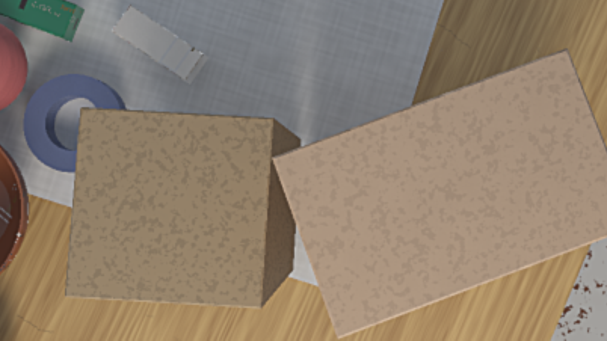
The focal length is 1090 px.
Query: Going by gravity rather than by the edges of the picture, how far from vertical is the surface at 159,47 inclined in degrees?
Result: About 90 deg.
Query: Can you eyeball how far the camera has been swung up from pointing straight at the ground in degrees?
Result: About 3 deg.
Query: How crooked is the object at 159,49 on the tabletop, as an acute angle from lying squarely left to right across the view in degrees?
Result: About 34 deg.
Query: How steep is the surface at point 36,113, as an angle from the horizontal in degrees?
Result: About 1 deg.
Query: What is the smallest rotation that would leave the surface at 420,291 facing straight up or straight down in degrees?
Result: About 0 deg.
